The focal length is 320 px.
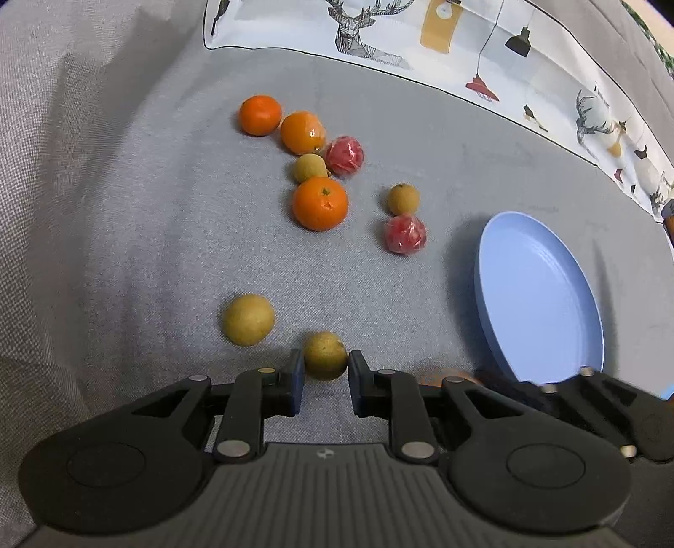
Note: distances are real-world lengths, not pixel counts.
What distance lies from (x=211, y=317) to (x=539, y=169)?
0.492m

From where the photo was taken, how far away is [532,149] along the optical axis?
408 mm

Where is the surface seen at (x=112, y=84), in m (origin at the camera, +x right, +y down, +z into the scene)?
(-0.119, -0.109, 0.116)

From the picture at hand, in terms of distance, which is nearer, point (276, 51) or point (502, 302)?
point (502, 302)

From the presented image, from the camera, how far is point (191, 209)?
19.9cm

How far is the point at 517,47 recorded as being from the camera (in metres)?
0.393

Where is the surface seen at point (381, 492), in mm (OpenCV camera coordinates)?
(10, 39, 47)

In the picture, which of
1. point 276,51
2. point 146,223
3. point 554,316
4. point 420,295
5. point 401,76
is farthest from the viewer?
point 401,76

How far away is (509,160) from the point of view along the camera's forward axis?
361 millimetres

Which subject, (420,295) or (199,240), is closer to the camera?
(199,240)

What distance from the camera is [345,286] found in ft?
0.685

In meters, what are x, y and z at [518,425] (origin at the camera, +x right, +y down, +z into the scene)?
(0.047, 0.035, 0.061)

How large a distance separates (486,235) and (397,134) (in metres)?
0.145

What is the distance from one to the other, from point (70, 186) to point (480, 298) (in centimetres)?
26.3

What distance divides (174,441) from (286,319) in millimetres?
131

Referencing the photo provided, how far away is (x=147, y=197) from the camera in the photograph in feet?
0.625

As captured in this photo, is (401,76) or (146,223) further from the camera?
(401,76)

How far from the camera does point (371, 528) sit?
0.039m

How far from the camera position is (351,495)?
47mm

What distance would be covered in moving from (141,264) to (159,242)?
0.019 metres

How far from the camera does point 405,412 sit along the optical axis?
0.076 metres

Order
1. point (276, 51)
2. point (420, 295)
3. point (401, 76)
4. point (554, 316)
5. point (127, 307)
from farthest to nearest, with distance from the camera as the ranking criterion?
point (401, 76), point (276, 51), point (554, 316), point (420, 295), point (127, 307)

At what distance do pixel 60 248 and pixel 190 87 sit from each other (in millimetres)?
229
